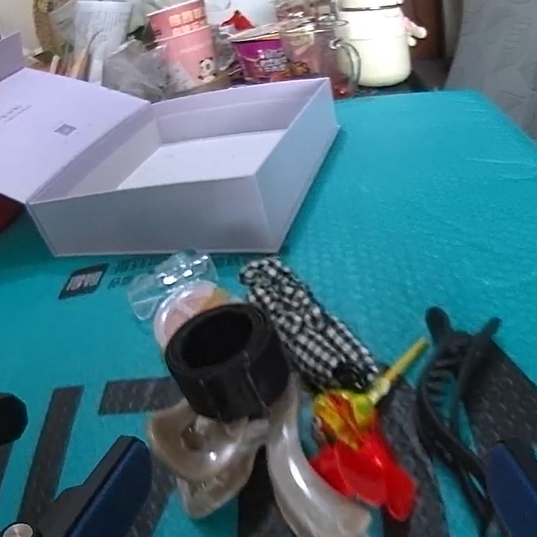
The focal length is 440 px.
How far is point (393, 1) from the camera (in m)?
0.479
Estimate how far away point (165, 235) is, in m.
0.301
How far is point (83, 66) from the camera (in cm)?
48.6
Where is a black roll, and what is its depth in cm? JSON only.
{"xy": [225, 368], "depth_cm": 14.4}
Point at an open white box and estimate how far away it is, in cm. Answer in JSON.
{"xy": [187, 169], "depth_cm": 41.7}
